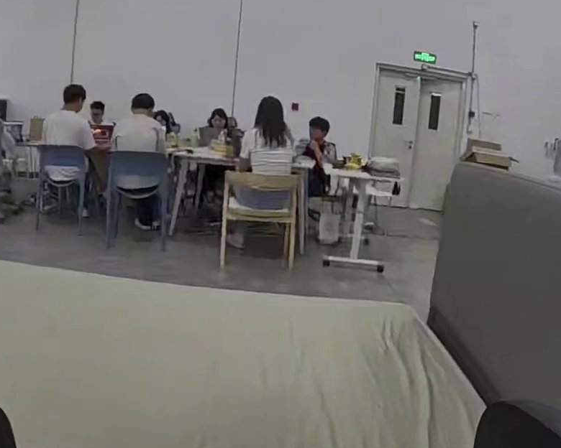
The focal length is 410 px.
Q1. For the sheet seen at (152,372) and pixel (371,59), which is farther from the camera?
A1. pixel (371,59)

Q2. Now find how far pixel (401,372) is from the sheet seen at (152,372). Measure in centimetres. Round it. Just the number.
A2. 61

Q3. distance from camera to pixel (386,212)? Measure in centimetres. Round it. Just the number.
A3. 615

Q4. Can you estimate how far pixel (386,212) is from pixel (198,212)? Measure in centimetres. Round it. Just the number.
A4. 299

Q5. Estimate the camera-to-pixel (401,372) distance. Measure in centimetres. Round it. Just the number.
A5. 97

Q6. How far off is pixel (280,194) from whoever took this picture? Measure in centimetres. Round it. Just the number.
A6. 311

